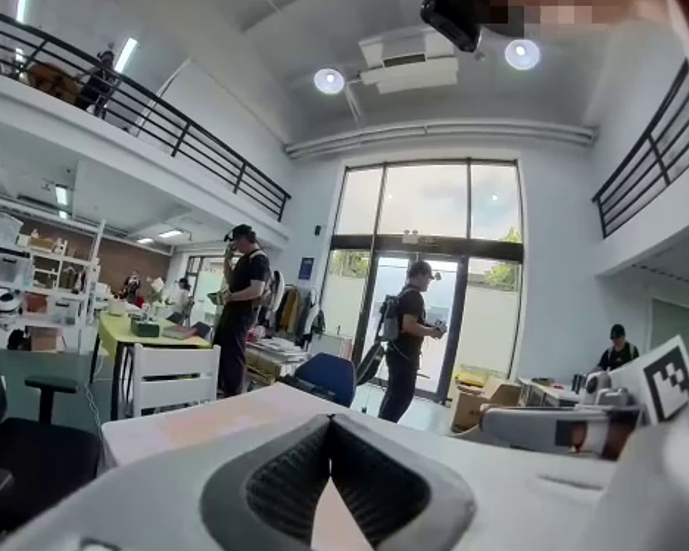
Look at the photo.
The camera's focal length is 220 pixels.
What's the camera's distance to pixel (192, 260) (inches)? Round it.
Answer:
About 241in.
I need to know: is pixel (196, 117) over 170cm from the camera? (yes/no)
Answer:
Yes.
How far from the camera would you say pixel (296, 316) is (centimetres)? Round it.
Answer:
About 378cm.
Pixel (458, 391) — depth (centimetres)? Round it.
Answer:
About 234cm.
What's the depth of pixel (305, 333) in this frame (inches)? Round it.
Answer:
About 141in.
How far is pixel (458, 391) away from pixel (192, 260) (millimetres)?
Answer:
About 7454mm.
